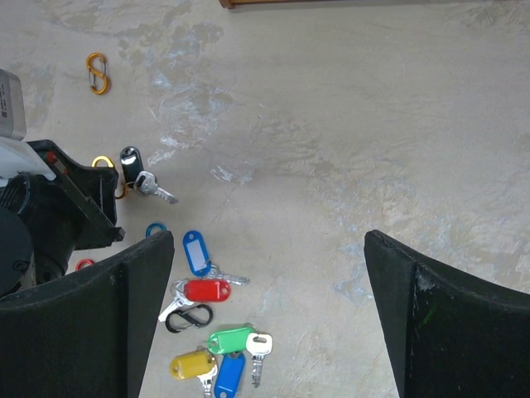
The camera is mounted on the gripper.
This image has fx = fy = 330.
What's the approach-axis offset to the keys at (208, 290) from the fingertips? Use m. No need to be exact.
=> Roughly 0.06 m.
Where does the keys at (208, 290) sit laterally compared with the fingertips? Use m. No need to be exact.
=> Close to 0.06 m to the left.
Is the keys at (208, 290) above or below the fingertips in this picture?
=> The keys at (208, 290) appears below the fingertips in the picture.
